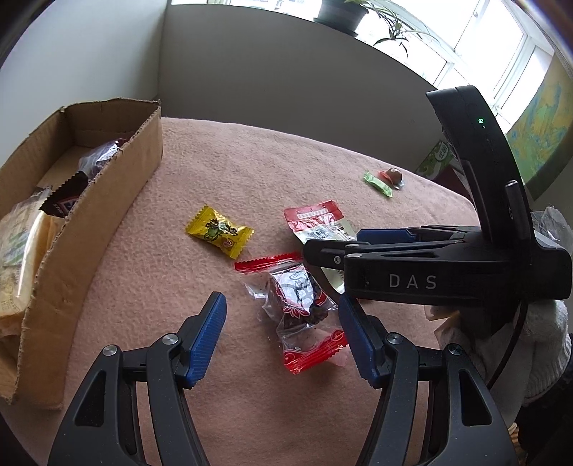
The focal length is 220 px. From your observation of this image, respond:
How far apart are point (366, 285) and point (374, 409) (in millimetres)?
118

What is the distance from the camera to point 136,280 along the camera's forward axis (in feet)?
0.412

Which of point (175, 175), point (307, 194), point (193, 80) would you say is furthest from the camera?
point (193, 80)

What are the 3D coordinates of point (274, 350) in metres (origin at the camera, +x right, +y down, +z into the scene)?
(-0.005, 0.072, 0.129)

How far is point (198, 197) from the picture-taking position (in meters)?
0.179

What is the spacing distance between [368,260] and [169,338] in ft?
0.284

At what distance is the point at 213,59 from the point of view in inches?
17.65

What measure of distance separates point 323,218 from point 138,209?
16.5 cm

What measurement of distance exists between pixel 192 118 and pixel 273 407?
758 millimetres

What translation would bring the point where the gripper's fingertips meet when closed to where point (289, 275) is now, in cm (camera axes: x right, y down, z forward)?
(0.4, -1.2, 0.5)

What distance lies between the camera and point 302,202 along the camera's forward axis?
212mm

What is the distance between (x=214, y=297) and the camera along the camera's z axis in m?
0.107

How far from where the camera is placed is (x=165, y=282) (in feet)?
0.434

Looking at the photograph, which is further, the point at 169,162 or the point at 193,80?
the point at 193,80

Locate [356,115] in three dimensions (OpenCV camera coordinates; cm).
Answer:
(25.3, -42.4, 64.3)

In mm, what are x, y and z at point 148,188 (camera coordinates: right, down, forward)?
(-121, -45, 170)

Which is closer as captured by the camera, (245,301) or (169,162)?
(245,301)

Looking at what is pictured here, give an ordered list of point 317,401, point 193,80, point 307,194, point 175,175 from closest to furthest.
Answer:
1. point 317,401
2. point 175,175
3. point 307,194
4. point 193,80

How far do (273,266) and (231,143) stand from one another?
15.6cm

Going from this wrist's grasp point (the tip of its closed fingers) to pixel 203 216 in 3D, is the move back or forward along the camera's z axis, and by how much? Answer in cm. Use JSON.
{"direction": "forward", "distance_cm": 3.5}

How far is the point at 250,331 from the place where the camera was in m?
0.133

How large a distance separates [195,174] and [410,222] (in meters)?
0.262

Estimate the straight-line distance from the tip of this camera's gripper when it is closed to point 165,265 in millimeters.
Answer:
84

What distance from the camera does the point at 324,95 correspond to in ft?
1.908

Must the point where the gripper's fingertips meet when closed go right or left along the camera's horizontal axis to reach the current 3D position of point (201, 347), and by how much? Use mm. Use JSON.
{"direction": "left", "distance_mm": 32}

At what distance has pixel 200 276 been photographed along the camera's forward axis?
0.143 m

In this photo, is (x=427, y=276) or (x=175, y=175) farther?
(x=175, y=175)
